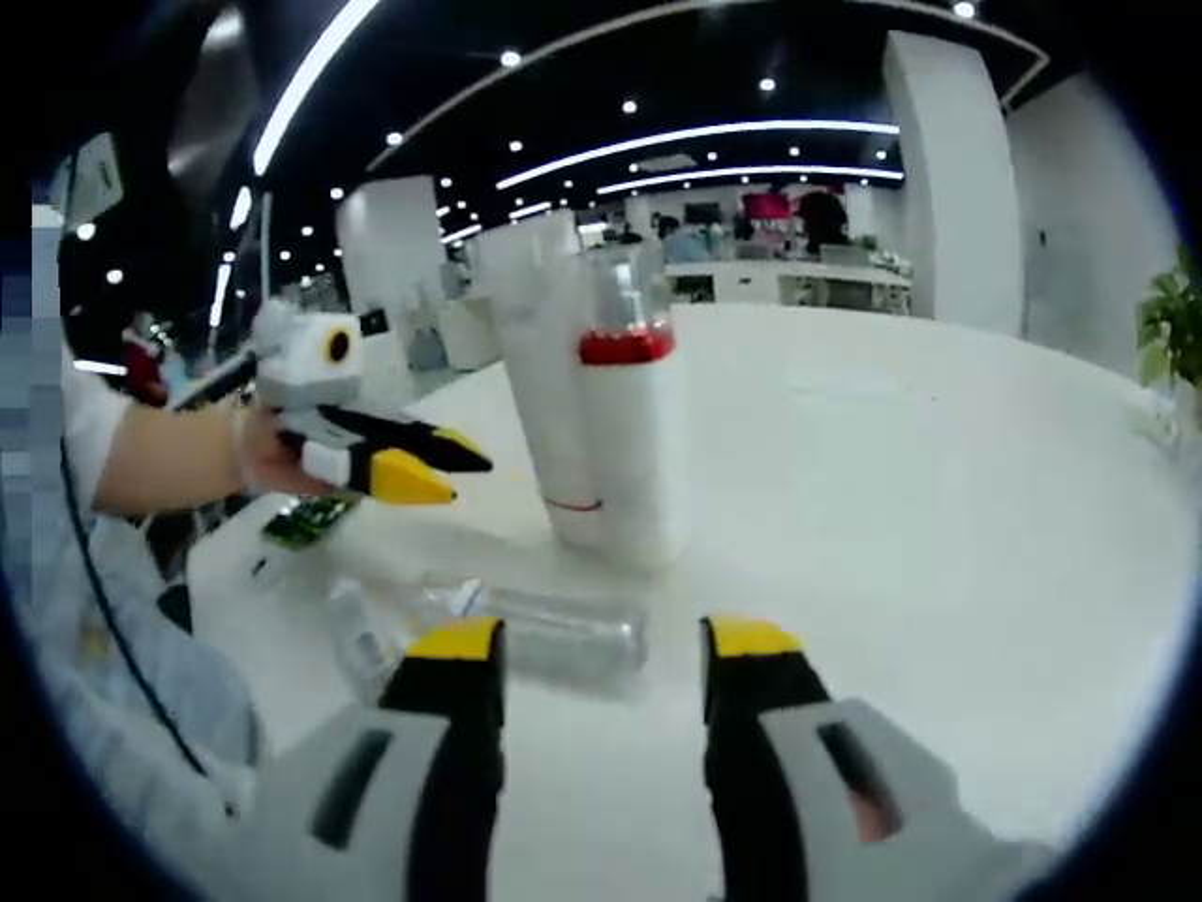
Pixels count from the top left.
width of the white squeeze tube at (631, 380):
4.6cm
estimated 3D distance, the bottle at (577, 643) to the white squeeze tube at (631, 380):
11.5cm
